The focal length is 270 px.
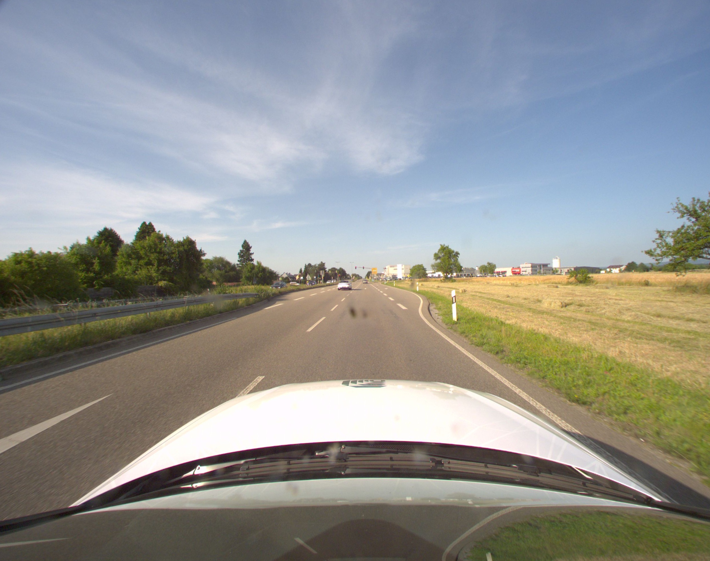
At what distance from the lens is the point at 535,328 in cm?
880

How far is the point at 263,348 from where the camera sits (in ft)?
19.5

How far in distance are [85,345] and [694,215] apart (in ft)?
90.7

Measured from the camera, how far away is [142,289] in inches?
1267

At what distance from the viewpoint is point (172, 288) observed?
35.9 metres

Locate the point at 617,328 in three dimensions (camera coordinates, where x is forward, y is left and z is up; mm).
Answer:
(8723, -8456, -1588)

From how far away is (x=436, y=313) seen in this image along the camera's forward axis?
11.8m

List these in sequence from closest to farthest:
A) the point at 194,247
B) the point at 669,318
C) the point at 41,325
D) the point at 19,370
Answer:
the point at 19,370 → the point at 41,325 → the point at 669,318 → the point at 194,247

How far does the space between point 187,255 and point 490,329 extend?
145ft

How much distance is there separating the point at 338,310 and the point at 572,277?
32.6 m

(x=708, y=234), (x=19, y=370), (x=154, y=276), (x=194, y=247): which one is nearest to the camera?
(x=19, y=370)

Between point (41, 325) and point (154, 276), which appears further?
point (154, 276)

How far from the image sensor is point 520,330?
7979mm

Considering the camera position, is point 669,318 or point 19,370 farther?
point 669,318

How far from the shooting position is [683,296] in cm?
1591

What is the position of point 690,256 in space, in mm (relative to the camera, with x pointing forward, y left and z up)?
(15943, -19823, 1324)

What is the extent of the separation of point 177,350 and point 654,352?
10586 mm

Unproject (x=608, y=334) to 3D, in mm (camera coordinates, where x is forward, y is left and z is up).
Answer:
(7746, -7243, -1596)

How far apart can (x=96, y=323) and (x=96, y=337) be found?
671 millimetres

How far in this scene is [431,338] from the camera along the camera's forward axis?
269 inches

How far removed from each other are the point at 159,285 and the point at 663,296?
159 ft

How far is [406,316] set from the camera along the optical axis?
35.2 feet

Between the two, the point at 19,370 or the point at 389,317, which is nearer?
the point at 19,370
